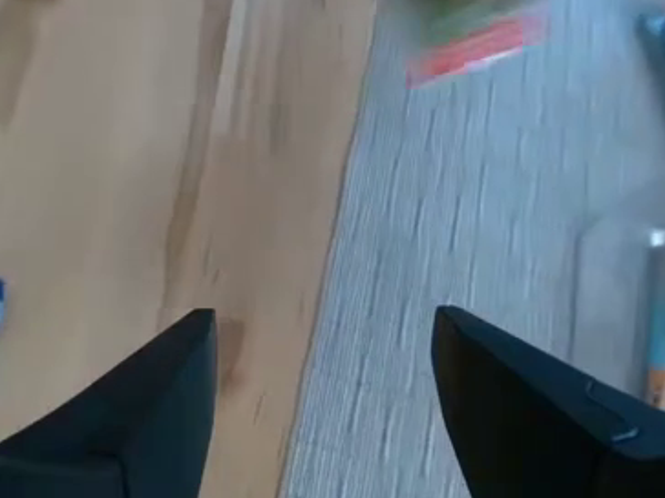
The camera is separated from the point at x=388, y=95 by 335 mm.
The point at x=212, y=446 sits 252 mm from the camera.
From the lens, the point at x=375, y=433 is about 276 mm away.
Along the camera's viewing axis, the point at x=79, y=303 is 252 mm out.
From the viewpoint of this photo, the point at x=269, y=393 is 266 mm away.
